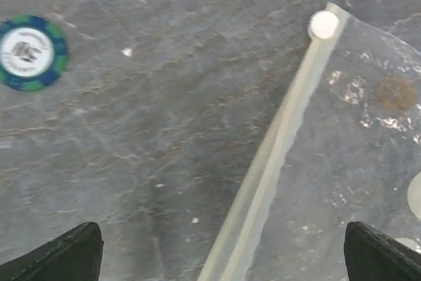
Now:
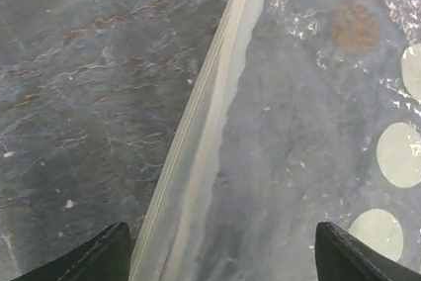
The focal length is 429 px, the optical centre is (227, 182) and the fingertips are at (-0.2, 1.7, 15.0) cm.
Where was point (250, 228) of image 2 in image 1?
[296, 242]
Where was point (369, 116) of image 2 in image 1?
[402, 164]
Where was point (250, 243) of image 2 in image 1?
[296, 253]
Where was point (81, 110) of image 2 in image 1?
[206, 158]
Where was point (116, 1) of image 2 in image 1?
[233, 84]
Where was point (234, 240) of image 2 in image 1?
[283, 250]
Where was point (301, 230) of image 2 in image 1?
[338, 247]
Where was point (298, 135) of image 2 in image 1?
[341, 175]
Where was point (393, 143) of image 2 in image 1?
out of view
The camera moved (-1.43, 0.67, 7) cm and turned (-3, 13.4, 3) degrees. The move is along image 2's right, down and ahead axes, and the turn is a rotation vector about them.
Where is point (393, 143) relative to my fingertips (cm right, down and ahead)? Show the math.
Same point in image 1: out of view, so can't triangulate
Estimated depth ≈ 19.3 cm
Right of the camera = (x − centre x) × depth / focal length = (393 − 227) × 19.3 / 429 = 7.5 cm
Down from the camera = (y − centre y) × depth / focal length = (143 − 182) × 19.3 / 429 = -1.8 cm
Offset = (right, down, depth) − fingertips = (7.5, -1.8, 19.3) − (-0.2, 1.7, 15.0) = (7.7, -3.5, 4.3) cm
Is that point where the fingertips would close? no
